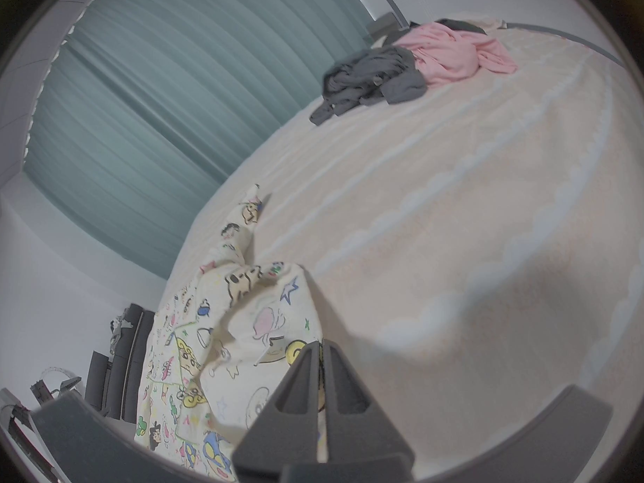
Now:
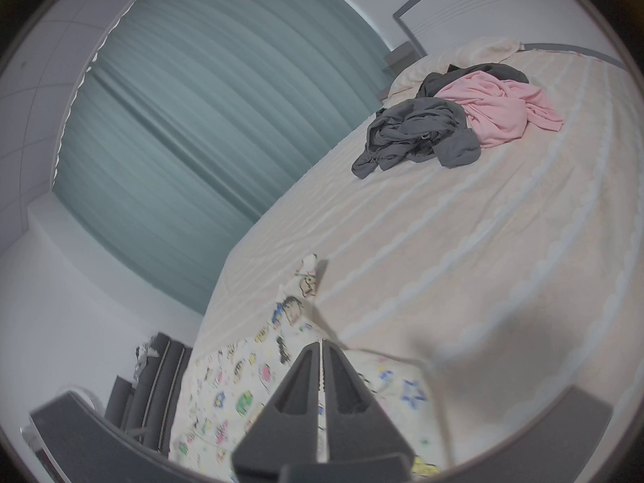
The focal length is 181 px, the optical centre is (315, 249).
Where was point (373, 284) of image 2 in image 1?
[303, 200]
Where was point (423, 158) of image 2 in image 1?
[374, 101]
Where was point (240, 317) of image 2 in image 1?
[196, 263]
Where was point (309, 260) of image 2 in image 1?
[251, 191]
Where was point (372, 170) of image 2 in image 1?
[329, 117]
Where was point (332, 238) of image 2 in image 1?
[281, 175]
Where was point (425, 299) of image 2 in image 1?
[344, 199]
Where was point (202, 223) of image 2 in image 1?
[170, 187]
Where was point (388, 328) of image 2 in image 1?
[308, 231]
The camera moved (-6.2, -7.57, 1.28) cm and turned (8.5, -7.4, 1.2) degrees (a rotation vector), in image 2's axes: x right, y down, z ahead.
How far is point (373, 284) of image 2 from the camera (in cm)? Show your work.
In image 1: (303, 200)
Lens distortion: small
With the camera's turn undone = (303, 200) rotated by (-8.5, 7.4, -1.2) degrees = (326, 228)
Parallax in y = 228 − 284 = -56 px
Pixels from centre = 228 − 249 = -21 px
Depth = (focal length × move down − pixels from centre × move ahead) ÷ parallax = (181 × (-7.57) − (-21) × 1.28) ÷ (-56) = (-1370.17 − (-26.88)) ÷ (-56) = -1343.29 ÷ (-56) = 24.0 cm
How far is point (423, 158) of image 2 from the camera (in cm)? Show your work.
In image 1: (374, 101)
Lens distortion: too large to triangulate
Estimated depth ≈ 30.1 cm
